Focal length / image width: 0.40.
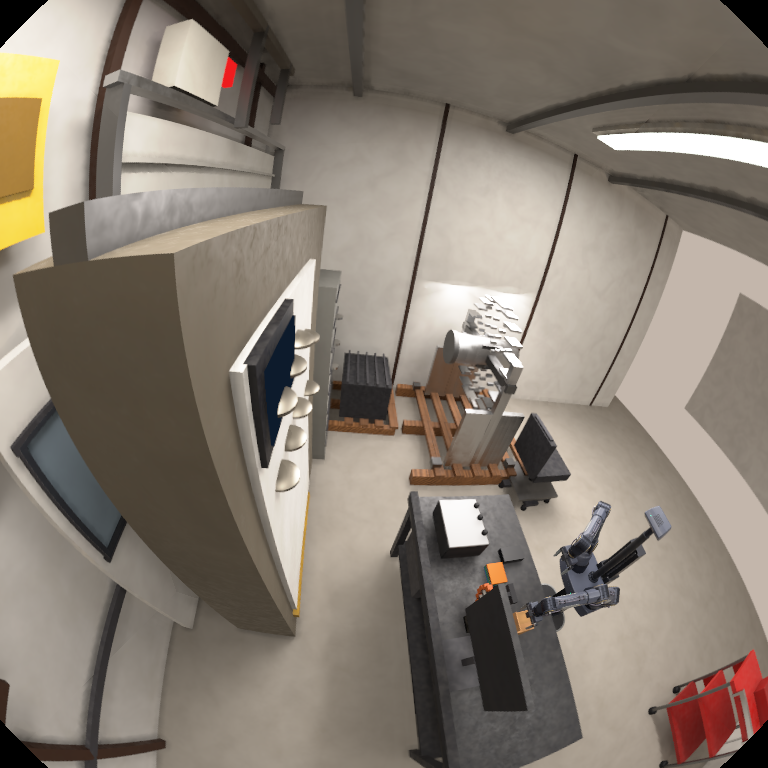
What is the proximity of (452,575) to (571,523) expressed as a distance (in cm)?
224.0

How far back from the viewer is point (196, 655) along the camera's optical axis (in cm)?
128.8

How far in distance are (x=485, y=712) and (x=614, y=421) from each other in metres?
5.678

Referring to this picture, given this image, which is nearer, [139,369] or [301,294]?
[139,369]

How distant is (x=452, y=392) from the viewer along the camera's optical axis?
167.59 inches

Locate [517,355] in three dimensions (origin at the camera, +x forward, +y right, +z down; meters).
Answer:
(3.109, 1.446, -0.309)

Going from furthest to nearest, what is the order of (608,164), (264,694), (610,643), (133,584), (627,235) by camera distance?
(627,235), (608,164), (610,643), (264,694), (133,584)

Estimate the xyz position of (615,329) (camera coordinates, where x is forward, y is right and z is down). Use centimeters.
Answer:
(416.9, 396.2, -93.3)

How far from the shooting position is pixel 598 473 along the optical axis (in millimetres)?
3541

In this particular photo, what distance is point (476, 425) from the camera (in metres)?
2.864

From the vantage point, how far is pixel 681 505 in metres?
3.021

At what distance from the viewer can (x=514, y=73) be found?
133.3 centimetres

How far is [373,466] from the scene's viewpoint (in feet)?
10.577

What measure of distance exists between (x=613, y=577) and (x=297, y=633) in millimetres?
2245

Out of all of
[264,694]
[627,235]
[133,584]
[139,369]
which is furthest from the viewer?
[627,235]

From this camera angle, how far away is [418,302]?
12.531 ft

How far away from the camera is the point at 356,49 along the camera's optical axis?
1.264m

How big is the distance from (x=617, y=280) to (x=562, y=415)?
8.054 ft

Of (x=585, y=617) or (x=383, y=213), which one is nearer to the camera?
(x=585, y=617)

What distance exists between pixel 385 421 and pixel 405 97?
395.4cm

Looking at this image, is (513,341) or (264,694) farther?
(513,341)

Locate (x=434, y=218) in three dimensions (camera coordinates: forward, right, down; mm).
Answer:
(3214, 592, -1939)

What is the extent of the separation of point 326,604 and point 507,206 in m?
4.505
